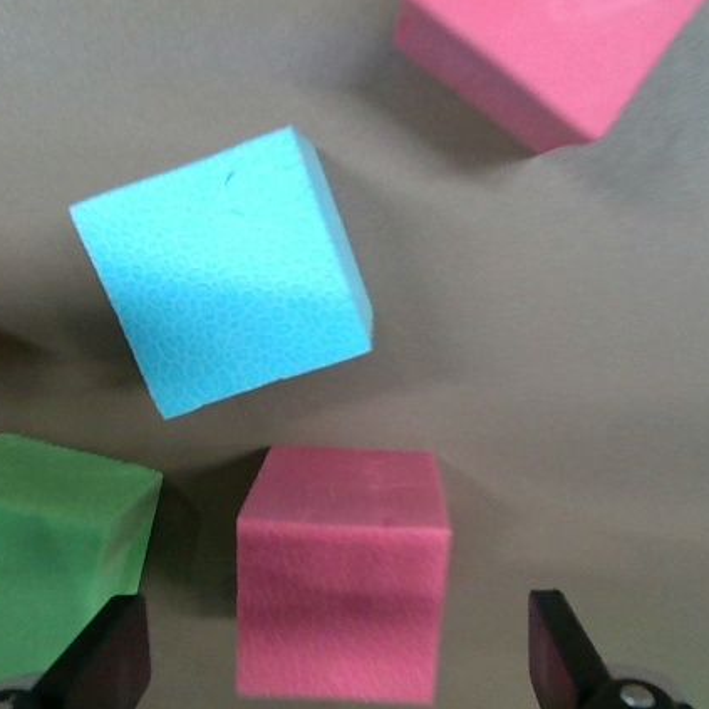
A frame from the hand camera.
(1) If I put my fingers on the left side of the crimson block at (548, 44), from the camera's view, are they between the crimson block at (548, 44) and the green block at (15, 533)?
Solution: Yes
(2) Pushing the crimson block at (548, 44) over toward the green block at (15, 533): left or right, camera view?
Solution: Left
